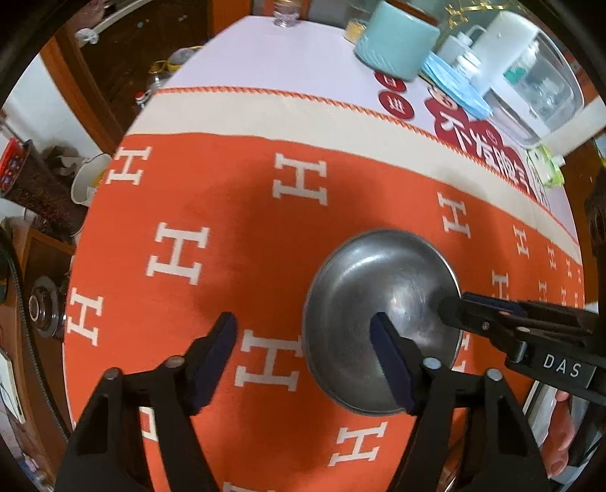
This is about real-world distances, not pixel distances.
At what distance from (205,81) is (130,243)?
0.701ft

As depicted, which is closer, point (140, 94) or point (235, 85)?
point (235, 85)

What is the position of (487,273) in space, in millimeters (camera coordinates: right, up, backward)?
(218, -19, -209)

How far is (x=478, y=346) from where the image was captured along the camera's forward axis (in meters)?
0.186

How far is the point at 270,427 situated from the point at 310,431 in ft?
0.103

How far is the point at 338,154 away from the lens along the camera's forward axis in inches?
8.09

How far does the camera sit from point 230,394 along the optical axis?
0.144 metres

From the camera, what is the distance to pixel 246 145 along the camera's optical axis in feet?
0.631

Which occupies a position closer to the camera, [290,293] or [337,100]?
[290,293]

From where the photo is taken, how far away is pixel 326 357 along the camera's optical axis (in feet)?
0.381

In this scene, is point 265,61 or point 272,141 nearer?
point 272,141

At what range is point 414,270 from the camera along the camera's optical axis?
5.53 inches

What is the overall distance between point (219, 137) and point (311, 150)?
0.088 meters

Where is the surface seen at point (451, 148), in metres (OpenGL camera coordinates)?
(0.206, 0.148, -0.246)

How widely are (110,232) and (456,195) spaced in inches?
14.22

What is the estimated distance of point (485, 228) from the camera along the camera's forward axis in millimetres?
224

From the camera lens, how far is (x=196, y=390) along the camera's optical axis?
2.55 inches

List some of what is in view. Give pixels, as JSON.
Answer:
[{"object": "teal canister", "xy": [398, 45]}]
